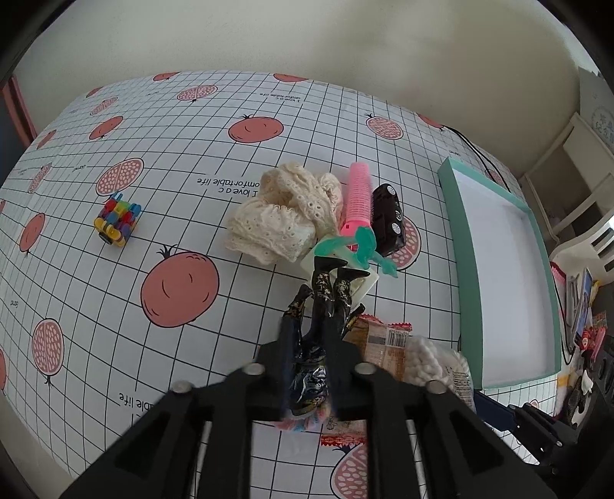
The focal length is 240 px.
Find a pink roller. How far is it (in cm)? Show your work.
Position in the image: (359, 186)
Endpoints: (347, 198), (371, 202)
Span in the image = √((371 − 347)² + (202 − 198)²) = 24 px
Real span ≈ 2.4 cm
Depth = focal length × real span / span in the image = 240 × 2.4 / 24 = 24.0 cm
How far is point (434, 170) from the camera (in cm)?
31.5
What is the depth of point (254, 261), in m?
0.196
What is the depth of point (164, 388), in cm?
13.8
